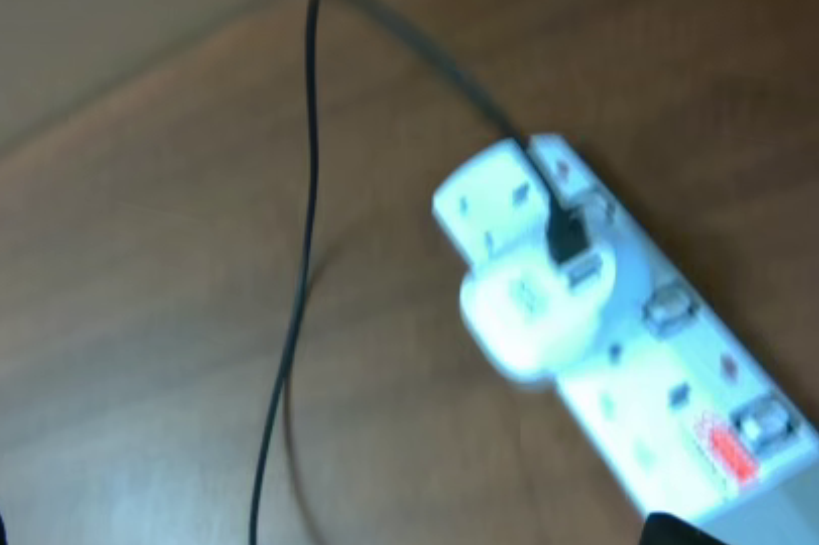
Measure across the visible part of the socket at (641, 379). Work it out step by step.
Actual size ≈ 7.0 cm
Edges: (583, 431), (717, 315)
Size in pixels = √((717 - 583)² + (431 - 315)²) = 177 px
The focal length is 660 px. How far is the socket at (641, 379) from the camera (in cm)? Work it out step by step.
Distance from the camera = focal length · actual size / size in pixels = 660 · 7.0 / 177 = 26.1 cm
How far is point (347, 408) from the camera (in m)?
0.33
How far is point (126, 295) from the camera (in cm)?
40.7
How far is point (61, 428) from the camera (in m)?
0.40
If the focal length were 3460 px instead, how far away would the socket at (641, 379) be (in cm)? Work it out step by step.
Distance from the camera = focal length · actual size / size in pixels = 3460 · 7.0 / 177 = 136.8 cm
